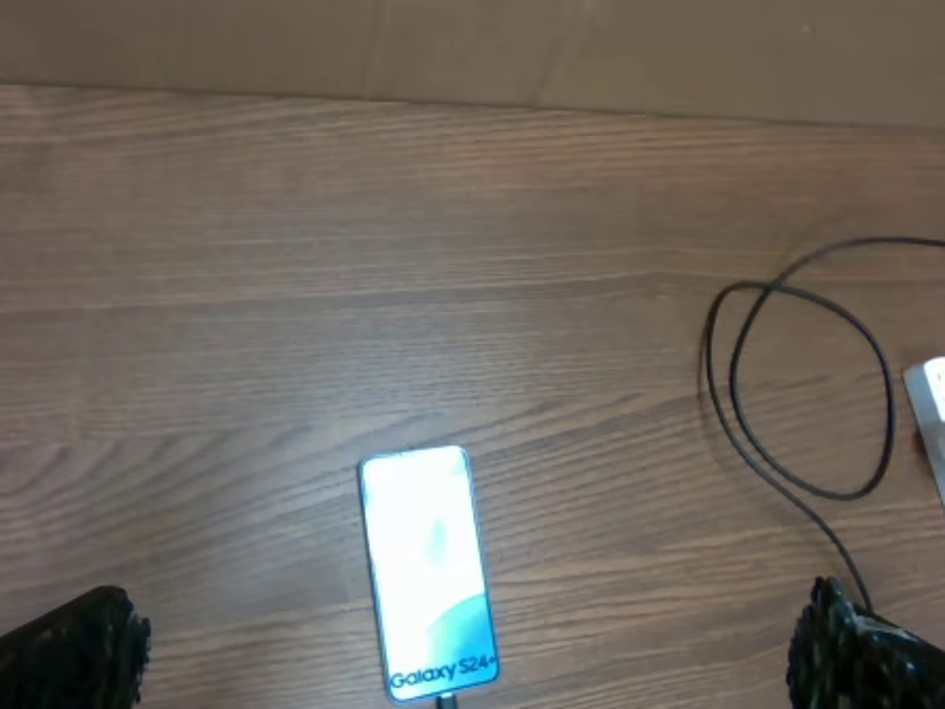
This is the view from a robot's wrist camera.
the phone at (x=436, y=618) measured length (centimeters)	16.0
